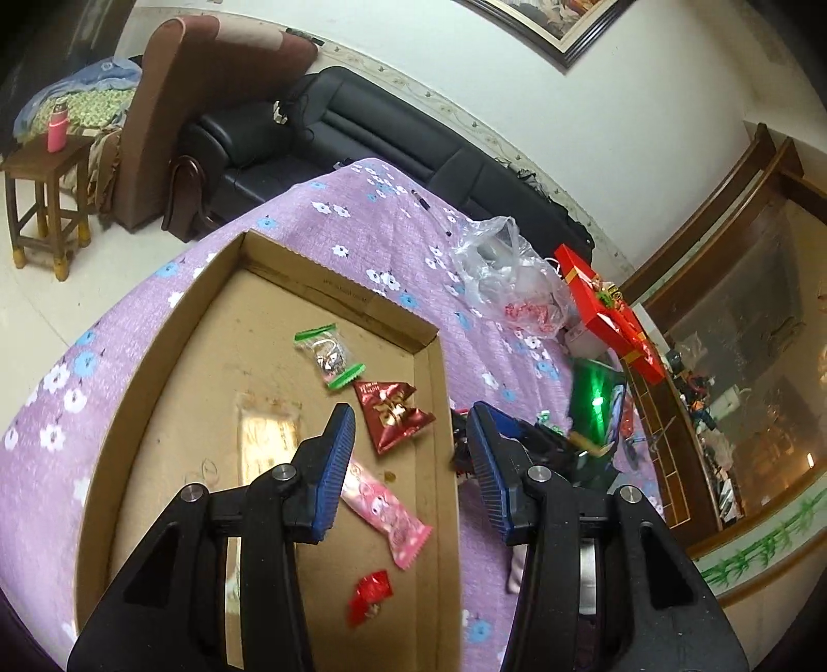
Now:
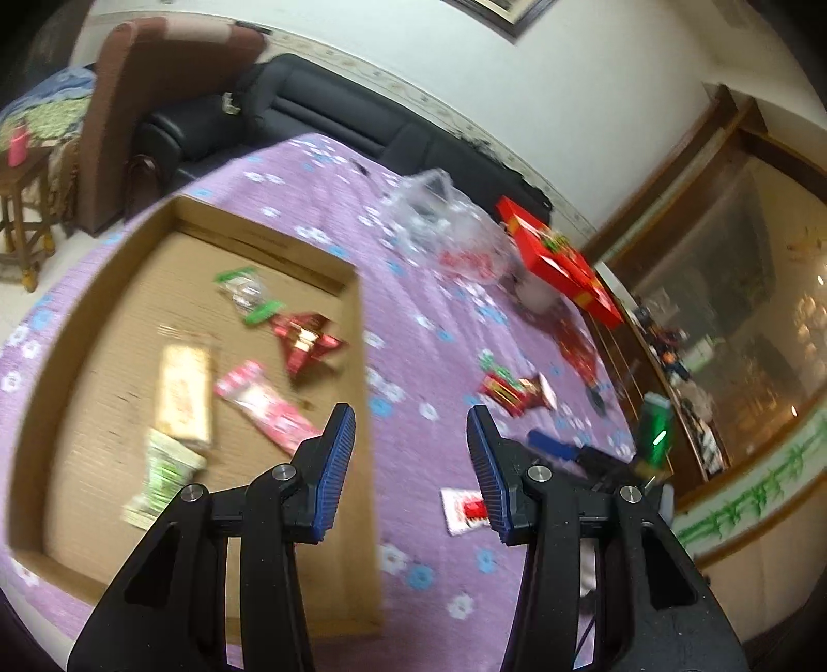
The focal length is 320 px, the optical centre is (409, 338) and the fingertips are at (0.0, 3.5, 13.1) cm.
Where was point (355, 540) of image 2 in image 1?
[433, 609]
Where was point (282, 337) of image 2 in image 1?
[364, 405]
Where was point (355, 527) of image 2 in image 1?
[434, 597]
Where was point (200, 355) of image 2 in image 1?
[285, 429]
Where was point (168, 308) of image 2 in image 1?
[242, 367]
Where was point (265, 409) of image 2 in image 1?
[356, 489]
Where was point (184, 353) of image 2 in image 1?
[267, 426]
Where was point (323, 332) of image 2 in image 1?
[410, 403]
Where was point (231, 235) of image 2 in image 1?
[307, 282]
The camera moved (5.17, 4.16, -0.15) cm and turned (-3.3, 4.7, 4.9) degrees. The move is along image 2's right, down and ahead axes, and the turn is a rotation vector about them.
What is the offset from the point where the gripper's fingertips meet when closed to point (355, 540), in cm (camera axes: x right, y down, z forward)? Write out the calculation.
In image 1: (433, 609)
Lens distortion: too large to triangulate
Depth by eye ≈ 16.5 cm
Right of the camera ≈ -3.3 cm
Down from the camera ≈ 12.3 cm
Offset = (right, down, depth) - fingertips = (-3.3, 12.3, 16.5) - (0.0, 3.5, 13.1) = (-3.3, 8.8, 3.4) cm
Between the fingers? no
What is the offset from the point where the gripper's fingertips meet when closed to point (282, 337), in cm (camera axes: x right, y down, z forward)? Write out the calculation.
In image 1: (364, 405)
Lens distortion: too large to triangulate
Depth by eye ≈ 23.4 cm
Right of the camera ≈ -9.9 cm
Down from the camera ≈ -0.1 cm
Offset = (right, down, depth) - fingertips = (-9.9, -0.1, 23.4) - (0.0, 3.5, 13.1) = (-9.9, -3.6, 10.3) cm
Between the fingers? no
